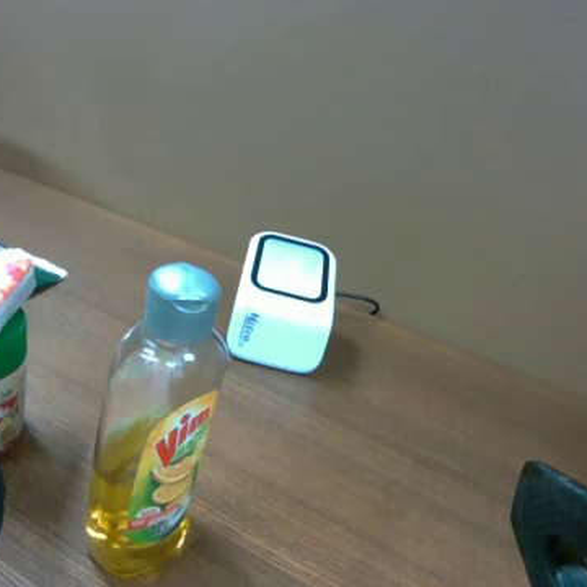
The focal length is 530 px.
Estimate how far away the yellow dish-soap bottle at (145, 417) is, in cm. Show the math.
True span ≈ 4.9 cm
Edges: (105, 408), (208, 433)
Span in pixels = √((208 - 105)² + (433 - 408)²) = 106 px
Depth = focal length · true span / span in pixels = 530 · 4.9 / 106 = 24.5 cm
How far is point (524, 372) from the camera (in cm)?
59.3
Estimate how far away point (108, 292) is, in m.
0.536
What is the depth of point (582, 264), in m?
0.533
